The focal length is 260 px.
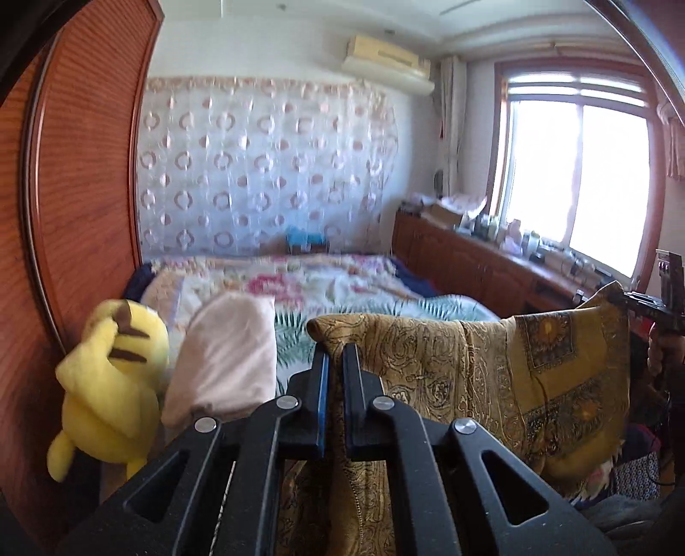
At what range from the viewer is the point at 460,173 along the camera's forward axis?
6.324ft

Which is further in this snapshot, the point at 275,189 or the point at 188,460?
the point at 275,189

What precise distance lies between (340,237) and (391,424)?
215.0 centimetres

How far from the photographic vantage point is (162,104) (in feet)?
4.034

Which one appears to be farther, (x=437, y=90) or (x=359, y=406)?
(x=437, y=90)

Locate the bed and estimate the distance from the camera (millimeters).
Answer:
(343,278), 1286 millimeters

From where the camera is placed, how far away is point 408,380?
0.114 metres

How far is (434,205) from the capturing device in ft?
6.303

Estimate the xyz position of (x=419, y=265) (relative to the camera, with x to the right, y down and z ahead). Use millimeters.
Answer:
(678, -182, 2070)

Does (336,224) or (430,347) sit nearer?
(430,347)

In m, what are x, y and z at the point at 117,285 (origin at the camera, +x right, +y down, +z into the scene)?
(-0.785, -0.009, 0.719)

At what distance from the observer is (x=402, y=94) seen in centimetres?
178.3

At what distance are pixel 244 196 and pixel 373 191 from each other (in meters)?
1.036

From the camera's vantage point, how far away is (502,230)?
156.7 centimetres

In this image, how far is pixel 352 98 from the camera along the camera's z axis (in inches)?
66.66

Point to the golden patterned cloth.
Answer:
(492, 377)

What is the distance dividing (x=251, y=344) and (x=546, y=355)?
349mm

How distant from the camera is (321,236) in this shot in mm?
2055

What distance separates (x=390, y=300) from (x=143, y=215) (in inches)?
70.84

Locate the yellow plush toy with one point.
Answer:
(111,377)
